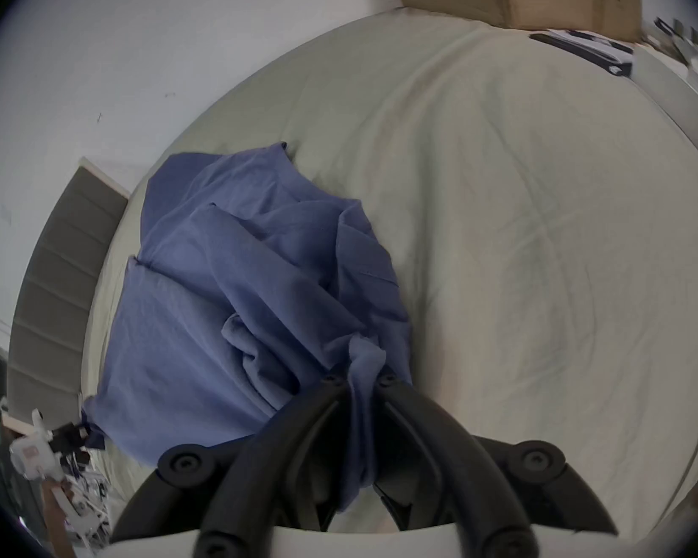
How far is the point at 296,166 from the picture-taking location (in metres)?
0.204

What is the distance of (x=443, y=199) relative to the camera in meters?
0.133

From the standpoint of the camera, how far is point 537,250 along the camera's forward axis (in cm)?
10.1

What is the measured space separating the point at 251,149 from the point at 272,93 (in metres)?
0.224

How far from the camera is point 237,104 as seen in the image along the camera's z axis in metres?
0.449

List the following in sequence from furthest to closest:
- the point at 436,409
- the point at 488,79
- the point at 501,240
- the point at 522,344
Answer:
the point at 488,79 > the point at 501,240 > the point at 522,344 > the point at 436,409

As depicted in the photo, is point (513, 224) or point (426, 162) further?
point (426, 162)

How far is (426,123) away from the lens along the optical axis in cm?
16.2

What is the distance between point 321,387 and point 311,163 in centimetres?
18.2

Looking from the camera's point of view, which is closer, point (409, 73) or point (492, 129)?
point (492, 129)

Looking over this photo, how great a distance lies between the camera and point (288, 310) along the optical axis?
0.133m

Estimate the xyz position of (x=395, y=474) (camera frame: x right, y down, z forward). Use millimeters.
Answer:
(16, 74, 70)

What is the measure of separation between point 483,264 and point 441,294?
27mm

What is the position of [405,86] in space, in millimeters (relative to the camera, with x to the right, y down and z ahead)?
(57, -200, 193)

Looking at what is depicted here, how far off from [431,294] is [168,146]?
4.032 ft

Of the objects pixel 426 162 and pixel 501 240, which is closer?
pixel 501 240

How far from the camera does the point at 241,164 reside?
0.808 feet

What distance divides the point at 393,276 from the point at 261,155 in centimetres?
20.7

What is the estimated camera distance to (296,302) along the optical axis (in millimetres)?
134

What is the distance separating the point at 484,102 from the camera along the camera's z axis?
14.8cm

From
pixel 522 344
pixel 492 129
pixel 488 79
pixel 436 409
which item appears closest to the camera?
pixel 436 409

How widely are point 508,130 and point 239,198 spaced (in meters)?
0.255

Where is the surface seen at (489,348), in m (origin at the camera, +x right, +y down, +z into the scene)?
(0.065, 0.034, 0.097)
